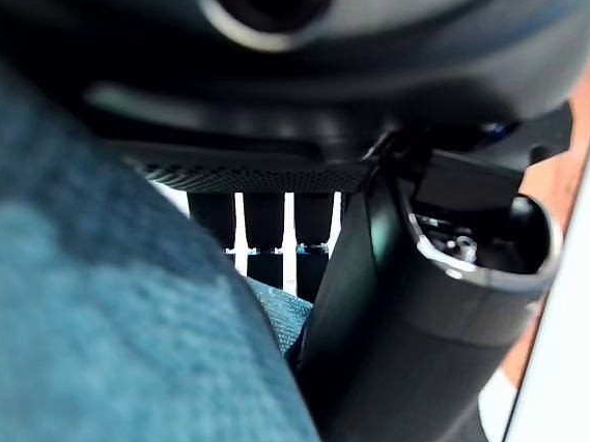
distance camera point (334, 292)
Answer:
The distance from the camera to point (334, 292) is 7.7 centimetres.
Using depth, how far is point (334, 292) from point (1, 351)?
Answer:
The 3D distance between point (334, 292) and point (1, 351) comes to 5.9 centimetres.
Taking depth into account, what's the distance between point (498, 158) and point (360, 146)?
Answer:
The direct distance between point (498, 158) and point (360, 146) works out to 2.9 centimetres.
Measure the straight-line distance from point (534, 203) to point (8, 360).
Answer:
A string stretched from point (534, 203) to point (8, 360) would measure 9.3 centimetres.
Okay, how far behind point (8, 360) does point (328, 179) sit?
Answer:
How much farther point (328, 179) is than point (8, 360) from the camera: 4.6 centimetres.
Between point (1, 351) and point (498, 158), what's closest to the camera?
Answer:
Comparing how far point (1, 351) and point (498, 158) are from the camera, the nearer is point (1, 351).
